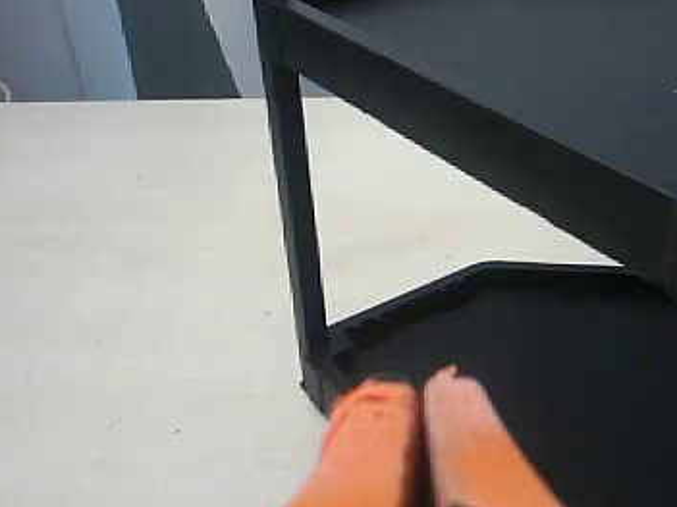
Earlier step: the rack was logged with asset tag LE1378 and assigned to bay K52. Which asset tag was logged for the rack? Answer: LE1378
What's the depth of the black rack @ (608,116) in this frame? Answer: approximately 239 mm
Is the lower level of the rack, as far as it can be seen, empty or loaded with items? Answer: Empty
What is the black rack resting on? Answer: A pale, light-coloured surface
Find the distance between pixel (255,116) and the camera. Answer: approximately 743 mm
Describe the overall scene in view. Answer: A black two-level rack with a slim upright post stands on a pale, light-coloured surface. Two orange gripper fingers reach in from the bottom of the view. Behind the surface are some grey and dark shapes in the background.
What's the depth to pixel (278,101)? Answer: approximately 368 mm
